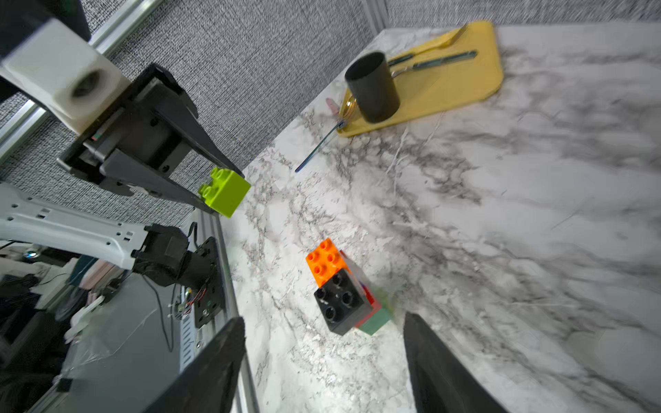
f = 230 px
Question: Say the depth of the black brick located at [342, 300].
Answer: The depth of the black brick located at [342, 300] is 17.1 cm.

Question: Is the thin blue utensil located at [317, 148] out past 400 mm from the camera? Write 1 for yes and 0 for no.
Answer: 1

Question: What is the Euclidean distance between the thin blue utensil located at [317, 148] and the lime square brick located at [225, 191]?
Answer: The thin blue utensil located at [317, 148] and the lime square brick located at [225, 191] are 38.6 cm apart.

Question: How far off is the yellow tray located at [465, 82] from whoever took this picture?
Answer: From the viewpoint of this photo, the yellow tray located at [465, 82] is 41.4 cm away.

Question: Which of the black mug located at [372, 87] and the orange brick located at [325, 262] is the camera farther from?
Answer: Of the black mug located at [372, 87] and the orange brick located at [325, 262], the camera is farther from the black mug.

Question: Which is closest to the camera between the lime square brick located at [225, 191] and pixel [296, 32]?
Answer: Out of the lime square brick located at [225, 191] and pixel [296, 32], closest to the camera is the lime square brick located at [225, 191].

